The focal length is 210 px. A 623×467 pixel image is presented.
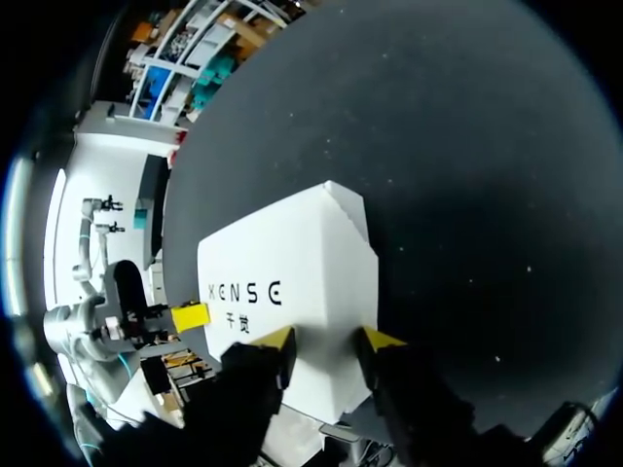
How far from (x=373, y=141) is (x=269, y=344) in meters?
0.147

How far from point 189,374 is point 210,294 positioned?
2542 millimetres

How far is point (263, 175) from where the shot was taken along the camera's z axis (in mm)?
208

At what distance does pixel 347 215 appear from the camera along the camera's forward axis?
117mm

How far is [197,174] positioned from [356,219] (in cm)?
40.8

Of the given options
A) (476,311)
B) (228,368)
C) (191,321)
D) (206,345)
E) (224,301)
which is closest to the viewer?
(228,368)

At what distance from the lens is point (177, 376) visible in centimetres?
159.1

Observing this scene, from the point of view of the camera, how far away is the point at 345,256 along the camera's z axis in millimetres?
108

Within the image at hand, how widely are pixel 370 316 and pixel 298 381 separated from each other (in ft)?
0.207

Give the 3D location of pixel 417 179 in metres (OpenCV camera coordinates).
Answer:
(0.059, -0.045, 0.116)

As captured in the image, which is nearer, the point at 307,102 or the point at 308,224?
the point at 308,224

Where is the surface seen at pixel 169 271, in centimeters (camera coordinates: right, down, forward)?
(-48.9, 7.0, 50.0)

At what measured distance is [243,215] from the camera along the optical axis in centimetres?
22.7

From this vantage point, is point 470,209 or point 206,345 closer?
point 470,209

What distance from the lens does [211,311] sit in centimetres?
19.3

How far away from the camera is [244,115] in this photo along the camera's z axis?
0.253 m

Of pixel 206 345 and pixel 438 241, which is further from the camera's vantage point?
pixel 206 345

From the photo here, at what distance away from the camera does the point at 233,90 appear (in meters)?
0.307

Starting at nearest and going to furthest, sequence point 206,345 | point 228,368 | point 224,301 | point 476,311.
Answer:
point 228,368 → point 476,311 → point 224,301 → point 206,345

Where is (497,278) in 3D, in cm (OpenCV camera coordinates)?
(10.0, 1.7, 8.6)

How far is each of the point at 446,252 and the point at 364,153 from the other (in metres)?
0.091

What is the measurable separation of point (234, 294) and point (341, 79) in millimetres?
226

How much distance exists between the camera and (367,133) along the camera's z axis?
13.6 centimetres
